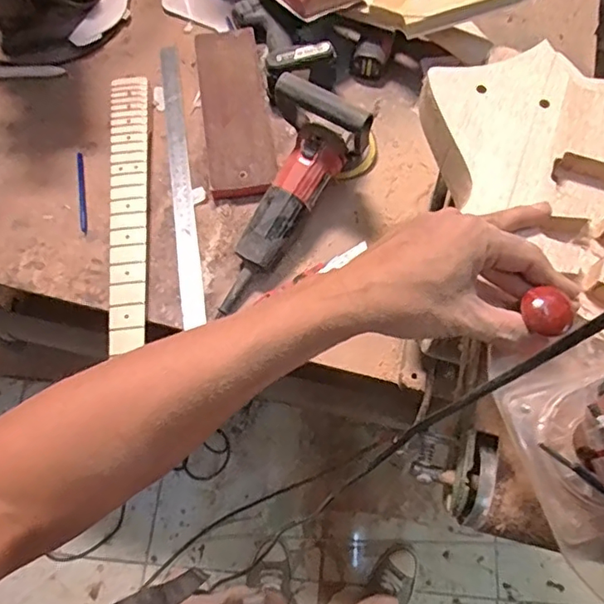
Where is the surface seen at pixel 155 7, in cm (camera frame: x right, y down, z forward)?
(-24.7, -49.7, 90.1)

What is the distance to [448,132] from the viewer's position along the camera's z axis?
42.7 cm

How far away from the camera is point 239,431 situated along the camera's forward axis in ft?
4.364

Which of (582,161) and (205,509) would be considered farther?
(205,509)

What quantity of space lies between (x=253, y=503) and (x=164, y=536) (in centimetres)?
22.0

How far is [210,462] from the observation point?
1.287 m

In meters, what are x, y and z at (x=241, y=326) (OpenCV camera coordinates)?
(-0.036, 0.014, 0.316)

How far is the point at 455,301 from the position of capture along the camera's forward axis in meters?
0.325

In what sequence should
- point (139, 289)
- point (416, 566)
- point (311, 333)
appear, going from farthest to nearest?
point (416, 566) > point (139, 289) > point (311, 333)

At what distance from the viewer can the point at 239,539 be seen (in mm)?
1239

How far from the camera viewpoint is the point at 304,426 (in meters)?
1.319

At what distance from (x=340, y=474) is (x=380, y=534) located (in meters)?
0.159

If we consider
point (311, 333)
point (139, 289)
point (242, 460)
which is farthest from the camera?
point (242, 460)

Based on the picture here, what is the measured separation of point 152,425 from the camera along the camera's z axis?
29.5cm

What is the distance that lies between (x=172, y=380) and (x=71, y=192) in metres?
0.569

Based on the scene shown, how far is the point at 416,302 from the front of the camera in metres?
0.322

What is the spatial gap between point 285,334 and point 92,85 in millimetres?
692

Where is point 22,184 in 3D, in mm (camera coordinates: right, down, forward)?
(-410, -172, 783)

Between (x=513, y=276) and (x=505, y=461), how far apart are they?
0.131 meters

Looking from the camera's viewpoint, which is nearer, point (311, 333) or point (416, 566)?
point (311, 333)

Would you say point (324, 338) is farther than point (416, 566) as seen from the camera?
No

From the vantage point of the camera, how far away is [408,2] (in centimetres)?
76.9

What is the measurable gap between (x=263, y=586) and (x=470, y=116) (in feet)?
3.565
